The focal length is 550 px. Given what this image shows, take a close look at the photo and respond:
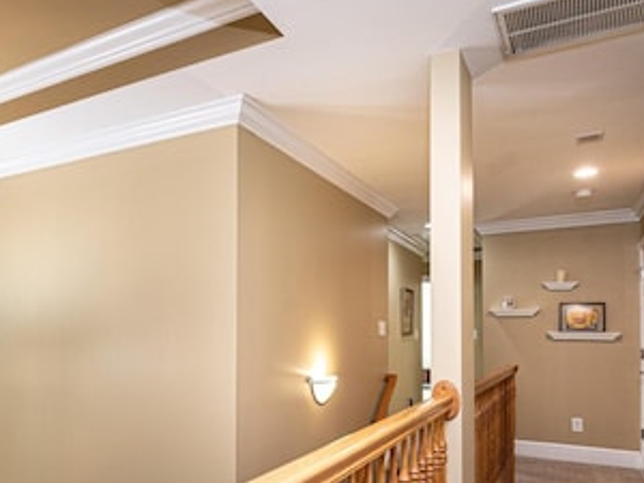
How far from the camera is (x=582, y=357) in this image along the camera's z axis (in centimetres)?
573

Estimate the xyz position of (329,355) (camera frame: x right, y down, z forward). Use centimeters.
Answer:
(2, 77, 363)

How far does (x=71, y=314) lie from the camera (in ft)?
9.88

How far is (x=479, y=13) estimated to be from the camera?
227 cm

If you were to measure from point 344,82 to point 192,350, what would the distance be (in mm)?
1479

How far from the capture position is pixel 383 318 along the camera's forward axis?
4835mm

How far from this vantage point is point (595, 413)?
18.2 ft

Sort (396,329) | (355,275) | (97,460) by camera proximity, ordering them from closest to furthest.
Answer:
(97,460)
(355,275)
(396,329)

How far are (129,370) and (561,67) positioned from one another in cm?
252

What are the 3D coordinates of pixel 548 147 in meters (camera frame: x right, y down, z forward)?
(1.35, -0.54, 3.85)

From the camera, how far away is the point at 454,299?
7.52 feet

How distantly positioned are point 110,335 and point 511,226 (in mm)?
4491

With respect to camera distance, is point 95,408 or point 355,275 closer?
point 95,408

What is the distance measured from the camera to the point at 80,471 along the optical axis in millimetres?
2838

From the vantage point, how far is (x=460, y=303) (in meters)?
2.30

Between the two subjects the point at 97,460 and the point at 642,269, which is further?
the point at 642,269

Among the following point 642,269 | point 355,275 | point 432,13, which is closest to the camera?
point 432,13

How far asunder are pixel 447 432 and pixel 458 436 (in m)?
0.05

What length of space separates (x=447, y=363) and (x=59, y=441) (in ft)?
7.42

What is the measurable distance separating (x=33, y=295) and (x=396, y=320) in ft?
13.9

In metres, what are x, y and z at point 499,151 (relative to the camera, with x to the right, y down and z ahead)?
(1.07, -0.53, 3.87)

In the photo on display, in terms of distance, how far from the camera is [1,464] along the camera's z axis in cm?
310

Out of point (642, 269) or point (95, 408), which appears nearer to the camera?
point (95, 408)
